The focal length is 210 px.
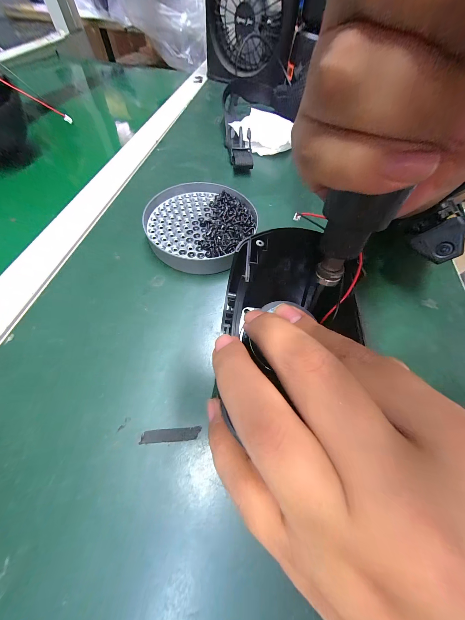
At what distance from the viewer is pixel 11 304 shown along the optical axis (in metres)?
0.17

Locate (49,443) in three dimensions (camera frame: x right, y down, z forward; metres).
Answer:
(-0.114, 0.083, 0.129)

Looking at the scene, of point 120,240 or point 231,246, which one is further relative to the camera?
point 120,240

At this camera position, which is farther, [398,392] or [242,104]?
[242,104]

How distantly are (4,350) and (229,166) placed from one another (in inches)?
12.63

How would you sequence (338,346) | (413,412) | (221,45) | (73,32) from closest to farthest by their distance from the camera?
(413,412)
(338,346)
(221,45)
(73,32)

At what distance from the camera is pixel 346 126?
2.44 inches

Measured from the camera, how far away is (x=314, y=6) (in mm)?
351

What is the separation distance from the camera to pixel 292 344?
0.08 metres

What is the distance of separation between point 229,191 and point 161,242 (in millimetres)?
99

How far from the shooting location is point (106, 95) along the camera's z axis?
755mm

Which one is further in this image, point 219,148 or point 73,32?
point 73,32

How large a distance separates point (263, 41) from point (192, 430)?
2.048 feet

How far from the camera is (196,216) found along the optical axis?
8.77 inches

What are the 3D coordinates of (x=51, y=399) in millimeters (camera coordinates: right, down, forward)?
(-123, 61, 140)

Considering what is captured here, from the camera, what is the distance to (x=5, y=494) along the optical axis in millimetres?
117

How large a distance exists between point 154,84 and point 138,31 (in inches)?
4.07

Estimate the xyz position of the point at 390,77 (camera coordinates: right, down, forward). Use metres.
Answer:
(0.040, -0.058, 0.052)

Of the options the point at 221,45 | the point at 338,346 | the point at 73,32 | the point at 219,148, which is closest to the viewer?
the point at 338,346

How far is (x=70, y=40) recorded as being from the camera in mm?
548

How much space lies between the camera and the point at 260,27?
371 millimetres

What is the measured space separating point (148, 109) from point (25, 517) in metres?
1.15

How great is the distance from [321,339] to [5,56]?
86.4 cm
